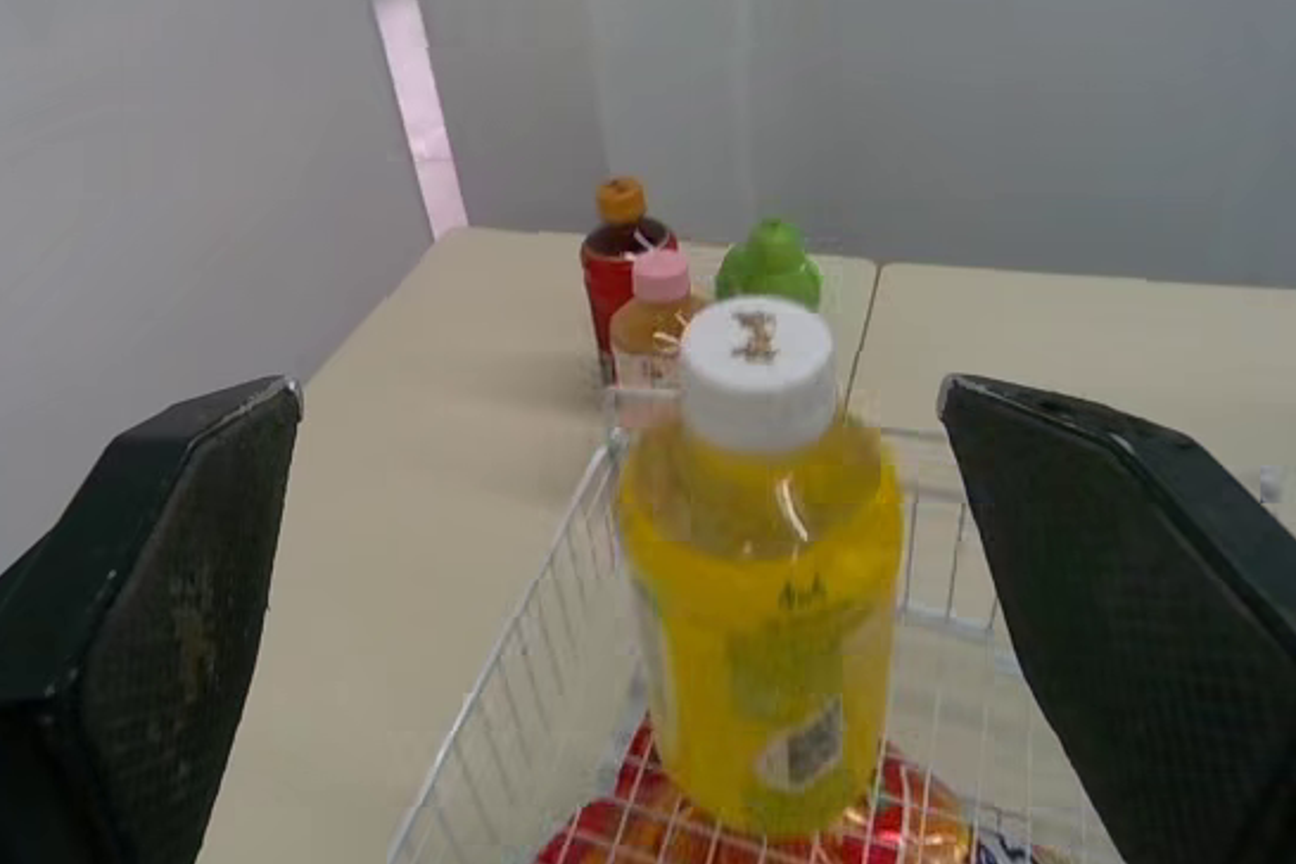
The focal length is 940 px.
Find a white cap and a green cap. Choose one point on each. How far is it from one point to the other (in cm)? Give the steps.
White cap: at (758, 354), depth: about 17.2 cm
Green cap: at (767, 264), depth: about 61.0 cm
Offset in the image plane: about 11.5 cm
Depth offset = 61.0 - 17.2 = 43.8 cm
Total distance = sqrt(offset in the image plane^2 + depth offset^2) = sqrt(11.5^2 + 43.8^2) = 45.3 cm
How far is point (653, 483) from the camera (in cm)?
19.2
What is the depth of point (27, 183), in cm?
60.3
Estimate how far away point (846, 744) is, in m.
0.21
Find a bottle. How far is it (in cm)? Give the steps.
Position in the image: (758, 502)
Opposite edges: (634, 590), (900, 543)
Span in pixels = sqrt((900 - 634)^2 + (590 - 543)^2) = 270 px
True span: about 5.4 cm
Depth = focal length * true span / span in pixels = 940 * 5.4 / 270 = 18.8 cm
